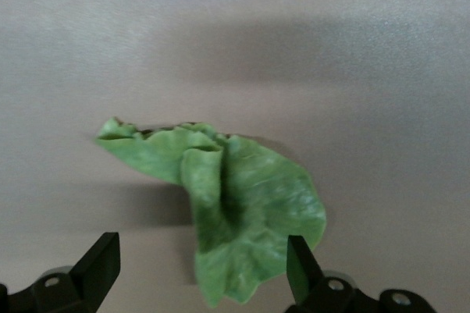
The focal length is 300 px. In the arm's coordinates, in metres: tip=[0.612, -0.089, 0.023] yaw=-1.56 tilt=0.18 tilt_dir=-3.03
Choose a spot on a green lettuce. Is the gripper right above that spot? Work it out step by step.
Green lettuce: pixel (254, 197)
Spot straight below the gripper: (203, 245)
Error right in the picture ≈ 0.030 m
Error up in the picture ≈ 0.021 m
Picture right, in the arm's axes = (cos(yaw), sin(yaw)) = (cos(-1.56), sin(-1.56)) = (0.011, -1.000)
Picture up, in the arm's axes = (-sin(yaw), cos(yaw)) = (1.000, 0.011)
Move = error right * picture right + error up * picture up = 0.030 * (0.011, -1.000) + 0.021 * (1.000, 0.011) = (0.021, -0.030) m
Target = tip + move = (0.612, -0.089) + (0.021, -0.030) = (0.633, -0.119) m
Distance to move = sqrt(0.021^2 + (-0.030)^2) = 0.037 m
Lined up (within 0.02 m)? 0.037 >= 0.02, so no
